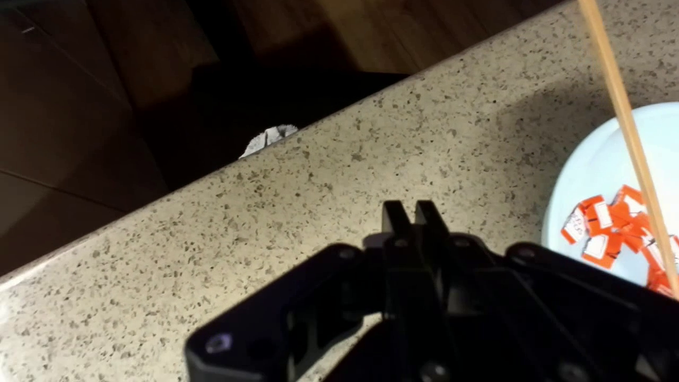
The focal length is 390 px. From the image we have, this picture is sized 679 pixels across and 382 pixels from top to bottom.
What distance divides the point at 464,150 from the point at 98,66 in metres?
1.118

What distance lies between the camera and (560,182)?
0.229 metres

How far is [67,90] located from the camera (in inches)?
31.00

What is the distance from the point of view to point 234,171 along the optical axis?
31.5 cm

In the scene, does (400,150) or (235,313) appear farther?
(400,150)

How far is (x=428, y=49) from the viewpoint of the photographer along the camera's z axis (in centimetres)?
125.1

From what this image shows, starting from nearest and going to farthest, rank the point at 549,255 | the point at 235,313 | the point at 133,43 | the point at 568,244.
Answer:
the point at 235,313, the point at 549,255, the point at 568,244, the point at 133,43

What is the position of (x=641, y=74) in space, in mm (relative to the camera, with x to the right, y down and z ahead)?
(254, -100, 330)

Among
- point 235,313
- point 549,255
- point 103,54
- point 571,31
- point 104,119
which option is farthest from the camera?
point 103,54

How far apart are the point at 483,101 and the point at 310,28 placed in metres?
1.085

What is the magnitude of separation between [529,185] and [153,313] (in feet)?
1.002

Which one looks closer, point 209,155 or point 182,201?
point 182,201

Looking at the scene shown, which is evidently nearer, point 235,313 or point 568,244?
point 235,313

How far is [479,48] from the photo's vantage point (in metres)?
0.340

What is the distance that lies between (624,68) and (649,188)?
0.489 feet

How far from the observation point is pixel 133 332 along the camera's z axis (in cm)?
28.6

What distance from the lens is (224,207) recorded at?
307 mm

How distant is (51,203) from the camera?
1.743ft

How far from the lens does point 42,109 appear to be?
650 millimetres

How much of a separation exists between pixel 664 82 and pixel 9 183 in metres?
0.696

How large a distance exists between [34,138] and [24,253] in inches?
9.27

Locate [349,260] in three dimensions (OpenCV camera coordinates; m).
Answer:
(0.002, 0.021, 0.117)

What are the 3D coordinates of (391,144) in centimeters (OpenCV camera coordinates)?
(4.1, -3.9, 31.9)
